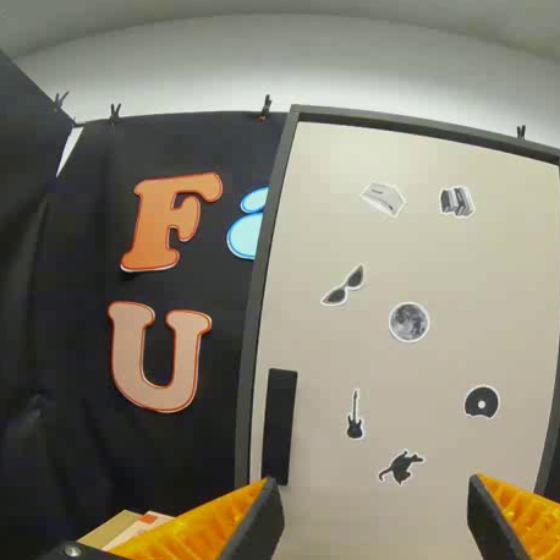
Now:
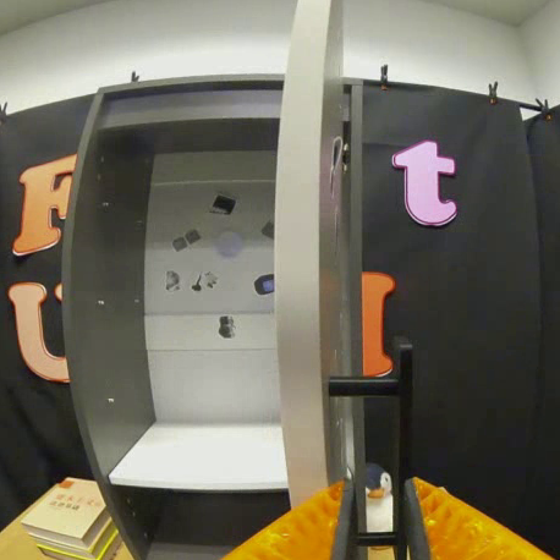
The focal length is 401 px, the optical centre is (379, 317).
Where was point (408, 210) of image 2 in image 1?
hidden
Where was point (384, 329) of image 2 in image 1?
hidden
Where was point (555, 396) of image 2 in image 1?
out of view
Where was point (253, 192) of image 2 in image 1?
hidden
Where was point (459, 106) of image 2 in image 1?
out of view
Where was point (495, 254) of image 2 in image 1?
out of view
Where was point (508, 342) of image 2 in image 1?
out of view
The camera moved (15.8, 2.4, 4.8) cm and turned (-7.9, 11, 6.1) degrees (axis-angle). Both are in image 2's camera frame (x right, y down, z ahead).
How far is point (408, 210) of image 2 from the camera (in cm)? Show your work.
In image 1: hidden, so can't triangulate
Depth by eye ≈ 108.5 cm
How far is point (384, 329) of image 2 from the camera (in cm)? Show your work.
In image 1: hidden, so can't triangulate
Depth by eye ≈ 107.8 cm
